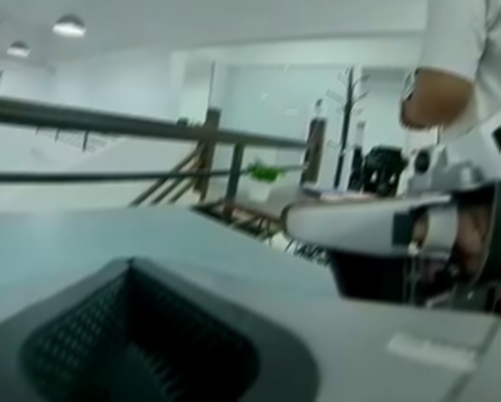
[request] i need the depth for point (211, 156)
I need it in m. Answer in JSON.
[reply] {"value_m": 3.75}
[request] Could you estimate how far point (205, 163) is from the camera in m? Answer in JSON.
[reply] {"value_m": 3.73}
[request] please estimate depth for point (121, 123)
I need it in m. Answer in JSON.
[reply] {"value_m": 0.92}
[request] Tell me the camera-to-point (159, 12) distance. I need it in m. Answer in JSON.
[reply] {"value_m": 3.58}
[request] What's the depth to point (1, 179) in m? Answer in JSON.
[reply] {"value_m": 0.63}
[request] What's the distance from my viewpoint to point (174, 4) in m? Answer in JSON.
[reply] {"value_m": 3.47}
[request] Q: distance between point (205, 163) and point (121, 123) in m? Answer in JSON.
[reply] {"value_m": 2.82}
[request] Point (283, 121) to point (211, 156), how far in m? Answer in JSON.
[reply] {"value_m": 1.60}
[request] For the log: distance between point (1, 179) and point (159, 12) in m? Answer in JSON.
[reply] {"value_m": 4.08}
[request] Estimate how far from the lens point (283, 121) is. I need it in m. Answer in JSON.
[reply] {"value_m": 4.75}
